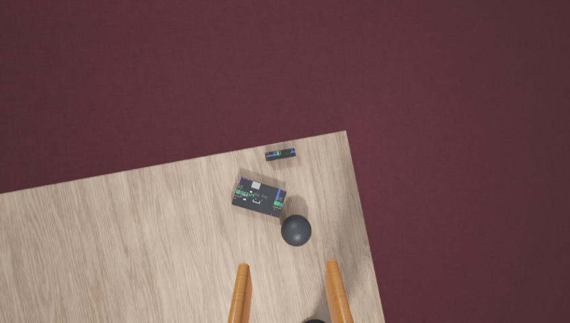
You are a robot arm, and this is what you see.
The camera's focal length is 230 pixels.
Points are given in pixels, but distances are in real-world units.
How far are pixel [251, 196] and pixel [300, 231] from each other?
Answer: Approx. 0.106 m.
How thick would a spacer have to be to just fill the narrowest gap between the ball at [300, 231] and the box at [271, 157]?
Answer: Approx. 0.107 m.
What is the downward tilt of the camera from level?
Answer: Approx. 75°.
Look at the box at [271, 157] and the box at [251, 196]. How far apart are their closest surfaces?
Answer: Approx. 0.043 m.
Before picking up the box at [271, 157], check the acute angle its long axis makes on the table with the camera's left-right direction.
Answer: Approx. 10°.
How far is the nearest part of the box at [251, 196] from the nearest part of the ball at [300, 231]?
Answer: Approx. 0.011 m.
